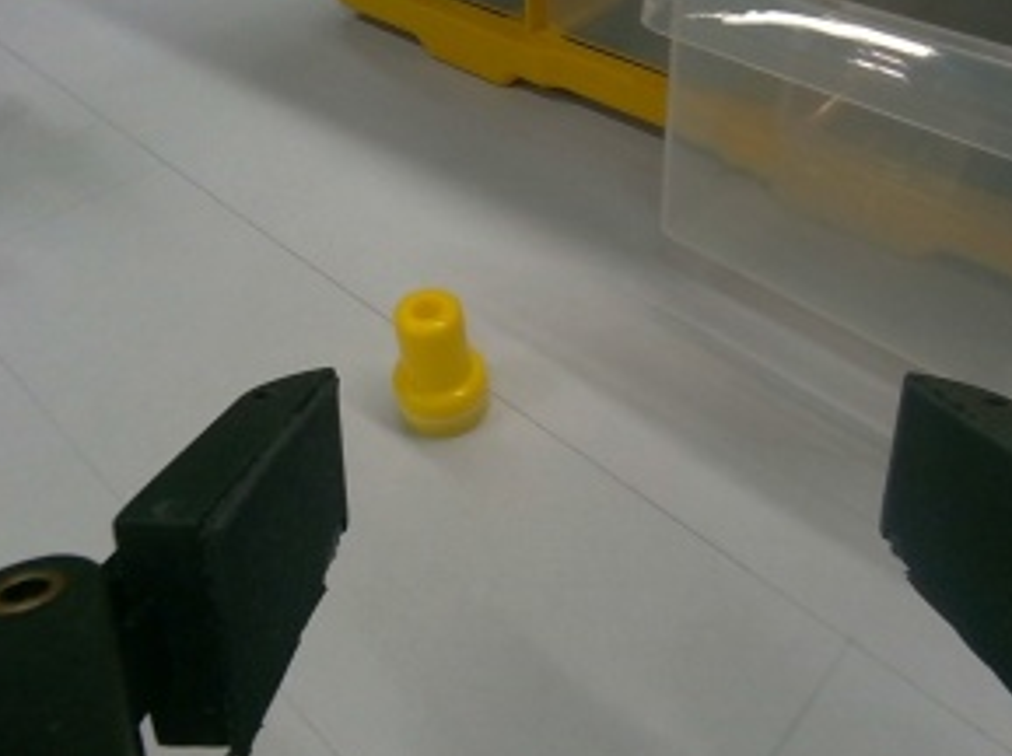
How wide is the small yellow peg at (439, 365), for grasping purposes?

I'd say 2.4 cm.

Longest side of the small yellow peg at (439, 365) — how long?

Best guess, 4.1 cm.

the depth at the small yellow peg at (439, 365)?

Estimated at 19.6 cm.

